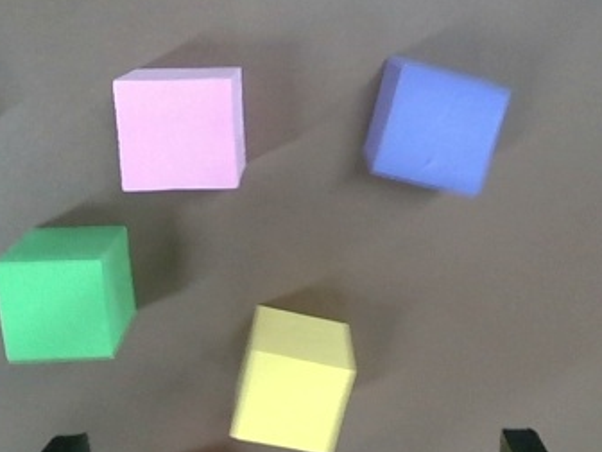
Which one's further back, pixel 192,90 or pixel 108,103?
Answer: Pixel 108,103
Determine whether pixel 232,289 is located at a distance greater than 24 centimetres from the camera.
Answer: Yes
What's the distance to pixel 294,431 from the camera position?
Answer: Approx. 42.2 centimetres
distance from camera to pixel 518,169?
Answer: Approx. 43.4 centimetres
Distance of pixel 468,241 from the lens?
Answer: Approx. 44.9 centimetres
